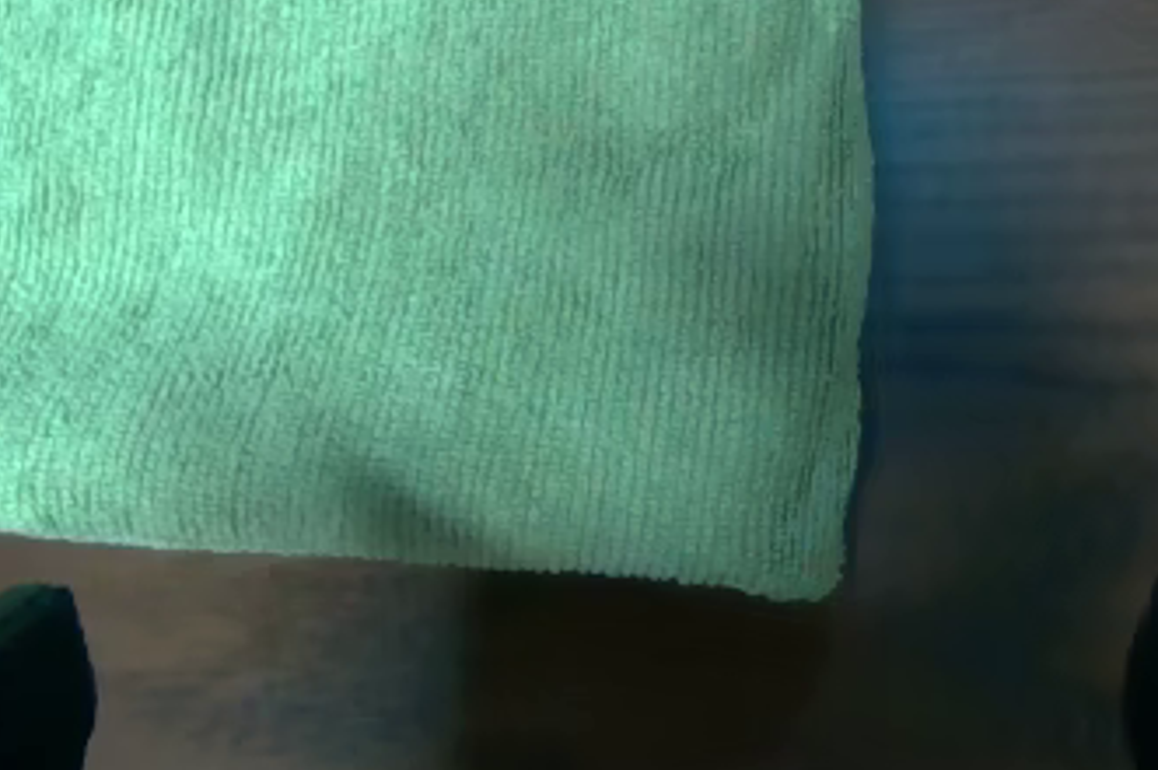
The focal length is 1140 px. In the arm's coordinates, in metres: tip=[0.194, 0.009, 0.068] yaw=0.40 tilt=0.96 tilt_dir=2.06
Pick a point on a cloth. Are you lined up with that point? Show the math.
Cloth: pixel (348, 225)
Going straight down, the gripper lands at: (645, 725)
Gap right in the image ≈ -0.037 m
Gap up in the image ≈ 0.060 m
Image right, in the arm's axes = (cos(yaw), sin(yaw)) = (cos(0.40), sin(0.40)) = (0.921, 0.389)
Image up, in the arm's axes = (-sin(yaw), cos(yaw)) = (-0.389, 0.921)
Move = gap right × image right + gap up × image up = -0.037 × (0.921, 0.389) + 0.060 × (-0.389, 0.921) = (-0.057, 0.041) m
Target = tip + move = (0.194, 0.009) + (-0.057, 0.041) = (0.137, 0.050) m
Length of the move = √((-0.057)² + 0.041²) = 0.070 m
Lined up (within 0.02 m)? 0.070 ≥ 0.02, so no
